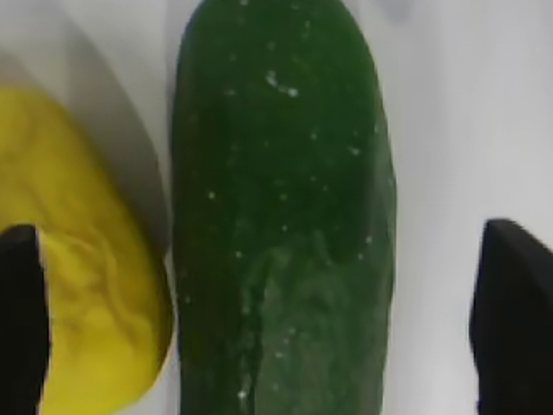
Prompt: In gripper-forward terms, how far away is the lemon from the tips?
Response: 19 mm

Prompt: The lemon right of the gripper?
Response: no

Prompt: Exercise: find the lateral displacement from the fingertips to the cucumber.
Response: right by 4 mm

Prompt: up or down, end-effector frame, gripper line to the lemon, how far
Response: down by 19 mm

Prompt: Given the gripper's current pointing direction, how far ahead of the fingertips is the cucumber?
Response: 11 mm

